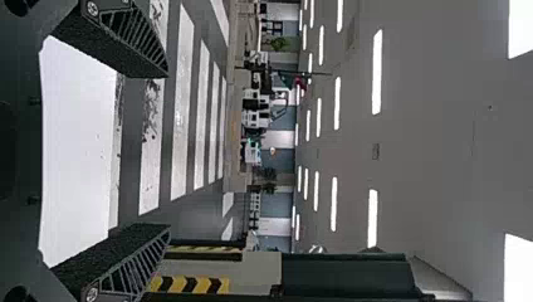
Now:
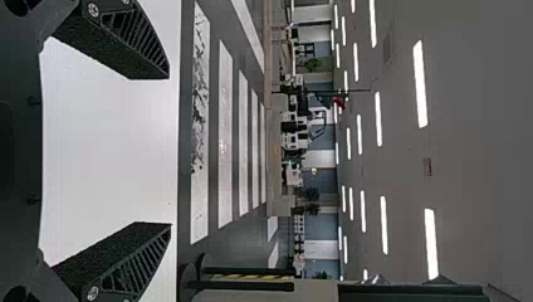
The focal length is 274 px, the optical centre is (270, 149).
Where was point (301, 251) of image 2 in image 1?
[255, 227]
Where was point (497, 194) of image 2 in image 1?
[430, 178]
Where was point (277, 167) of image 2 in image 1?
[235, 144]
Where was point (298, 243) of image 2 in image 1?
[253, 220]
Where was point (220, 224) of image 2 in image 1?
[172, 197]
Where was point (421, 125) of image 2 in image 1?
[374, 112]
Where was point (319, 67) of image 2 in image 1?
[286, 47]
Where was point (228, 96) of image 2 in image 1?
[187, 65]
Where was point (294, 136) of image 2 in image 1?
[255, 114]
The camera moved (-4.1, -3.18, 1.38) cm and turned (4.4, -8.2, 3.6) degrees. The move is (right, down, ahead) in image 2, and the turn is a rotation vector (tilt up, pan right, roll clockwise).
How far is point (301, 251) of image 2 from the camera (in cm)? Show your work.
Same point in image 1: (255, 227)
Lens distortion: small
With the camera's turn undone = (255, 227) rotated by (-4.4, 8.2, -3.6) degrees = (300, 250)
Disparity in x = 300 - 301 = -1 px, too small to triangulate
Depth ≈ 1371.4 cm
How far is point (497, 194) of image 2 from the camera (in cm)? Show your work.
Same point in image 1: (430, 178)
Lens distortion: small
With the camera's turn undone = (430, 178) rotated by (-4.4, 8.2, -3.6) degrees = (492, 191)
Disparity in x = 492 - 497 = -5 px, too small to triangulate
Depth ≈ 242.1 cm
